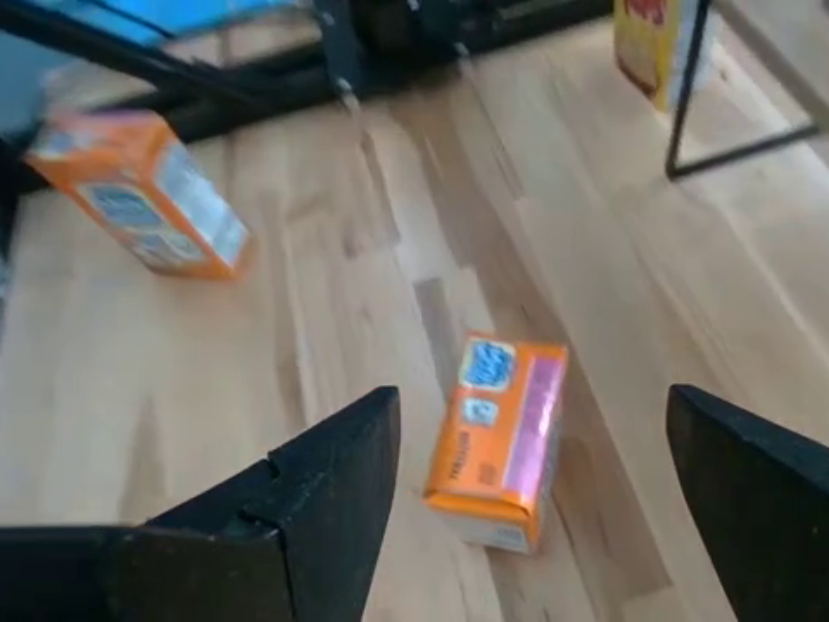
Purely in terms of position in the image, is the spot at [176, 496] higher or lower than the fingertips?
lower
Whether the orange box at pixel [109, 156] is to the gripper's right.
no
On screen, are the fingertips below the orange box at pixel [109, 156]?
yes
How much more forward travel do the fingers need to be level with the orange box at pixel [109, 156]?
23.6 centimeters
